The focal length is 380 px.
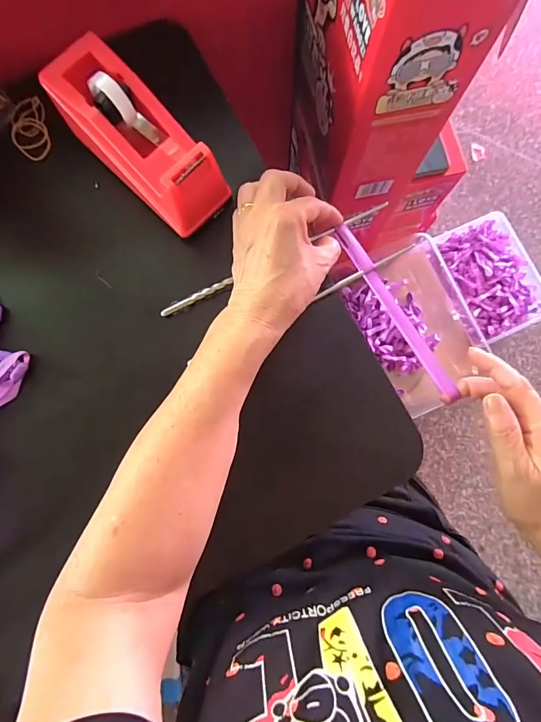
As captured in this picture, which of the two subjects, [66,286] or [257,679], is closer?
[257,679]

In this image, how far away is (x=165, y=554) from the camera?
25.3 cm

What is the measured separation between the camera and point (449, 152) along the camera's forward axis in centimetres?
54.1

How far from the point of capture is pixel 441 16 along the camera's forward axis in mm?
280

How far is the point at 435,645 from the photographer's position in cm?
22.9

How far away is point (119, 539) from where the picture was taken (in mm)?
243

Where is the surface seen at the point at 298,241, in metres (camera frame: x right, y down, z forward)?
(0.021, -0.089, 0.287)

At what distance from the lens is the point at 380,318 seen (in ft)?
2.624

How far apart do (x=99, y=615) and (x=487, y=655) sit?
0.741ft

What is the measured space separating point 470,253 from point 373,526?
2.806ft

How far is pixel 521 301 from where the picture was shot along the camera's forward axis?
1005mm

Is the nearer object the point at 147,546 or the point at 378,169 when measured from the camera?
the point at 147,546

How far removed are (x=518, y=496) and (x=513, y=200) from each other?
124.9 centimetres

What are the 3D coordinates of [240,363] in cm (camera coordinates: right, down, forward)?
(-2.1, 0.2, 27.2)

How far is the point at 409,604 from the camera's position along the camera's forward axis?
26.3cm

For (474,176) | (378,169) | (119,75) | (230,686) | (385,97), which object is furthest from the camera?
(474,176)

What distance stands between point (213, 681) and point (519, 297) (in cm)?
109.2

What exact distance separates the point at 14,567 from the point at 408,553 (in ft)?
1.174

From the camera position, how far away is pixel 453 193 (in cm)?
121.0

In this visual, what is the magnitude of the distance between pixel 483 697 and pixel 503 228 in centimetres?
111.6

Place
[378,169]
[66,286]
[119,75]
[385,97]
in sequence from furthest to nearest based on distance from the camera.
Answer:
[378,169] → [66,286] → [385,97] → [119,75]

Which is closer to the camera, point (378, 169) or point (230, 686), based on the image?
point (230, 686)

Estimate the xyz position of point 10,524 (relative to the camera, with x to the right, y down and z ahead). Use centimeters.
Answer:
(-22.4, 14.1, 33.1)
